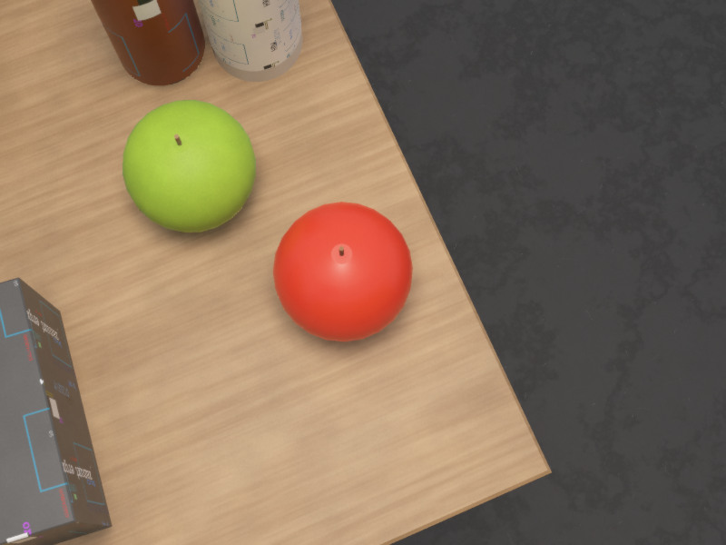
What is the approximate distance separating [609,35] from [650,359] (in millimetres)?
458

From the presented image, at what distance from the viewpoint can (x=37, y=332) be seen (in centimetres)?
54.4

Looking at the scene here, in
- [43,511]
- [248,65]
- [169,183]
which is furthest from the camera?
[248,65]

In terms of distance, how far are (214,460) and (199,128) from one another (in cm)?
18.3

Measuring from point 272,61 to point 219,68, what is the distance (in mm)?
42

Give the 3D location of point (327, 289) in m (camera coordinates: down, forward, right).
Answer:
(0.009, 0.549, -0.018)

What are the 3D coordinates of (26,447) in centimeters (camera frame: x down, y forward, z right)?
(8.5, 51.7, -16.3)

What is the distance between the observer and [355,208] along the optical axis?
568 mm

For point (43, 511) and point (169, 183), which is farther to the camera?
point (169, 183)

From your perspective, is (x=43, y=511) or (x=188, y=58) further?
(x=188, y=58)

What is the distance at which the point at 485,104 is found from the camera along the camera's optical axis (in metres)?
1.46

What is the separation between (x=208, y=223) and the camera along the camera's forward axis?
0.59 m

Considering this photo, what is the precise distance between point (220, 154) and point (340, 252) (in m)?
0.09

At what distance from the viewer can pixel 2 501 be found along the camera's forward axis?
0.51 m

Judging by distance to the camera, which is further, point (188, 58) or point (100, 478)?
point (188, 58)

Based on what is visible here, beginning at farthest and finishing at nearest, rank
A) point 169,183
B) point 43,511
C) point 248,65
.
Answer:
point 248,65 > point 169,183 > point 43,511

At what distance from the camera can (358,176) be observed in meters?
0.64

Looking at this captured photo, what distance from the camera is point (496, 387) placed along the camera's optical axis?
602mm

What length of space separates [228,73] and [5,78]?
0.14 metres

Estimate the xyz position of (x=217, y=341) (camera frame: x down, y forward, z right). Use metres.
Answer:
(0.039, 0.609, -0.083)

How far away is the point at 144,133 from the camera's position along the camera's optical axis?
0.57 meters

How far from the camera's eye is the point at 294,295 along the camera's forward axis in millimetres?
558
